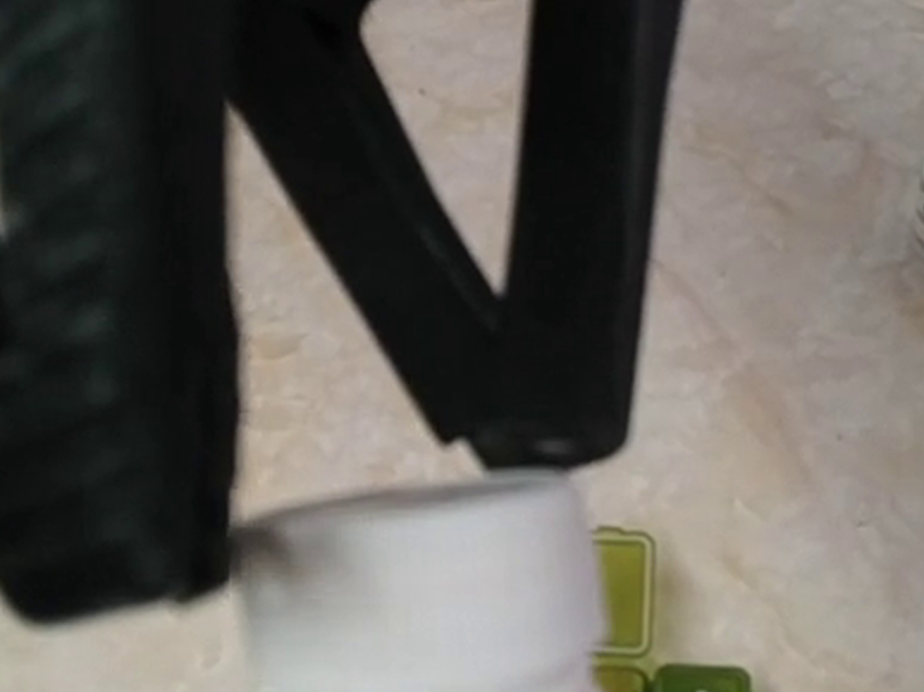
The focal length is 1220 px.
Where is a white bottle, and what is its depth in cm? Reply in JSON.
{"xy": [426, 621], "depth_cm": 7.4}
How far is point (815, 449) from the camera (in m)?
0.421
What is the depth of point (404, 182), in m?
0.126
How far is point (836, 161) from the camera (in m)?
0.525
